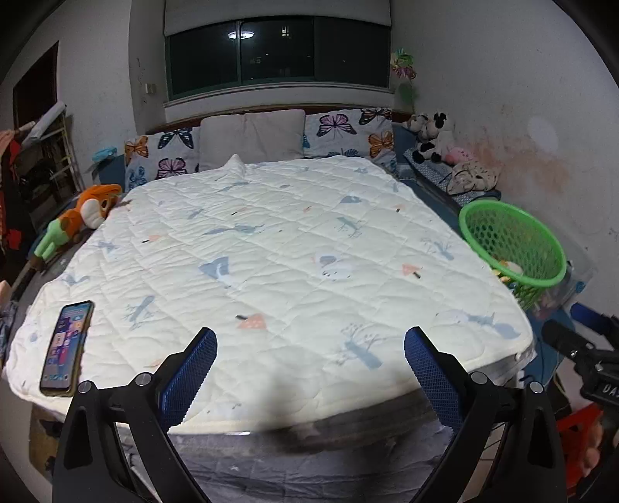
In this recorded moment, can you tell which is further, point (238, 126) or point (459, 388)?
point (238, 126)

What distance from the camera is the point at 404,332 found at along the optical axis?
0.231 metres

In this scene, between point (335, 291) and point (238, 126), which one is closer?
point (335, 291)

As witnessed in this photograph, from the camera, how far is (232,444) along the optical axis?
153 millimetres

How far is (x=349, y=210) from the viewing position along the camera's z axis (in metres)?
0.427

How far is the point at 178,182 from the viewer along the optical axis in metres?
0.587

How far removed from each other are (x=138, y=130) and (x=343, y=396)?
1.862 meters

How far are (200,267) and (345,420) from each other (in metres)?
0.266

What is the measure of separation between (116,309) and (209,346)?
267 mm

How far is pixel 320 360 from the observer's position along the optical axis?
212 millimetres

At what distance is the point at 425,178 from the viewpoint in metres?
1.256

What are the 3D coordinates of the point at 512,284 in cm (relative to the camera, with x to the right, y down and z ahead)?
(34.5, 3.6, 29.2)

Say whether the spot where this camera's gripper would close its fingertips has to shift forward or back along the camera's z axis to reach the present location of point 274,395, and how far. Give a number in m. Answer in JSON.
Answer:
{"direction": "forward", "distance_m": 0.054}

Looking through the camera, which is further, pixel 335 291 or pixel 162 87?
pixel 162 87

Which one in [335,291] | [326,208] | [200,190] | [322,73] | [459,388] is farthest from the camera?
[322,73]

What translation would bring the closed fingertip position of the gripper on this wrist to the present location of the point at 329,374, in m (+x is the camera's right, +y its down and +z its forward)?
(0.019, 0.067, 0.070)

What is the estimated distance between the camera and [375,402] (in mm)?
179

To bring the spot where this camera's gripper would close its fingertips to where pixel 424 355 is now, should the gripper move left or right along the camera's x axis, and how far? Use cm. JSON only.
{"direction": "right", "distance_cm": 4.9}

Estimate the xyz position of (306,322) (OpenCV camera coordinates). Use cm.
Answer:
(-0.2, 6.2, 24.5)

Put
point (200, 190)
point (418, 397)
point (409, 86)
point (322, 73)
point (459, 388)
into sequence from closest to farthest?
1. point (459, 388)
2. point (418, 397)
3. point (200, 190)
4. point (409, 86)
5. point (322, 73)

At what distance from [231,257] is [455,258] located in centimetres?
33.9

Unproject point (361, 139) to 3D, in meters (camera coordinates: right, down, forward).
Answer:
(0.300, -0.698, 1.186)

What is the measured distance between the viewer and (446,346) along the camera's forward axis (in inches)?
8.38

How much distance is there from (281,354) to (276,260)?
0.465 feet

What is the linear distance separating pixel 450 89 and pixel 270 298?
1685 millimetres

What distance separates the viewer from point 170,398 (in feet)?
0.197

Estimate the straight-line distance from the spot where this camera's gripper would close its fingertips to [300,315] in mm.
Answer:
123
